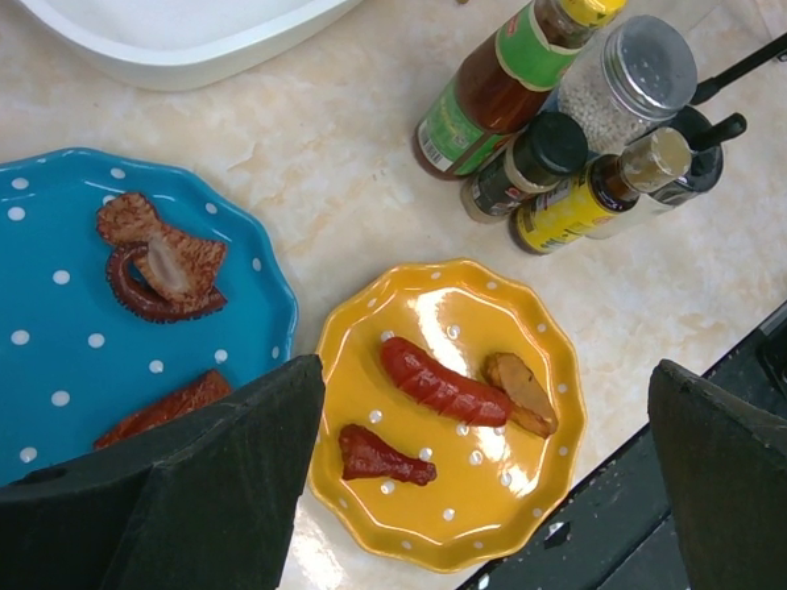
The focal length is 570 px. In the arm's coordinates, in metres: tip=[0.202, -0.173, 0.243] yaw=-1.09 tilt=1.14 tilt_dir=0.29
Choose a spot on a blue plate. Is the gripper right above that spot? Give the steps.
Blue plate: pixel (41, 362)
Where the gripper would land: (337, 409)
Offset right in the picture ≈ -0.154 m
Offset up in the picture ≈ 0.019 m
Picture right, in the arm's axes = (cos(yaw), sin(yaw)) = (cos(-1.09), sin(-1.09)) = (0.462, -0.887)
Picture up, in the arm's axes = (-sin(yaw), cos(yaw)) = (0.887, 0.462)
Move = offset right * picture right + offset up * picture up = -0.154 * (0.462, -0.887) + 0.019 * (0.887, 0.462) = (-0.054, 0.145) m
Target = tip + move = (0.202, -0.173) + (-0.054, 0.145) = (0.148, -0.028) m
Length of the move = sqrt((-0.054)^2 + 0.145^2) = 0.155 m
Lined up (within 0.02 m)? 0.155 >= 0.02, so no
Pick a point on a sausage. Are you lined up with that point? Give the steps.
Sausage: pixel (460, 398)
Where the gripper would land: (337, 409)
Offset right in the picture ≈ 0.070 m
Offset up in the picture ≈ 0.007 m
Picture right, in the arm's axes = (cos(yaw), sin(yaw)) = (cos(-1.09), sin(-1.09)) = (0.462, -0.887)
Picture up, in the arm's axes = (-sin(yaw), cos(yaw)) = (0.887, 0.462)
Move = offset right * picture right + offset up * picture up = 0.070 * (0.462, -0.887) + 0.007 * (0.887, 0.462) = (0.039, -0.059) m
Target = tip + move = (0.202, -0.173) + (0.039, -0.059) = (0.241, -0.232) m
Length of the move = sqrt(0.039^2 + (-0.059)^2) = 0.071 m
Lined up (within 0.02 m)? 0.071 >= 0.02, so no
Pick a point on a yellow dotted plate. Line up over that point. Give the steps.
Yellow dotted plate: pixel (444, 524)
Where the gripper would land: (337, 409)
Offset right in the picture ≈ 0.073 m
Offset up in the picture ≈ -0.072 m
Picture right, in the arm's axes = (cos(yaw), sin(yaw)) = (cos(-1.09), sin(-1.09)) = (0.462, -0.887)
Picture up, in the arm's axes = (-sin(yaw), cos(yaw)) = (0.887, 0.462)
Move = offset right * picture right + offset up * picture up = 0.073 * (0.462, -0.887) + (-0.072) * (0.887, 0.462) = (-0.030, -0.098) m
Target = tip + move = (0.202, -0.173) + (-0.030, -0.098) = (0.172, -0.271) m
Length of the move = sqrt((-0.030)^2 + (-0.098)^2) = 0.102 m
Lined up before the move (within 0.02 m)? 0.102 >= 0.02, so no
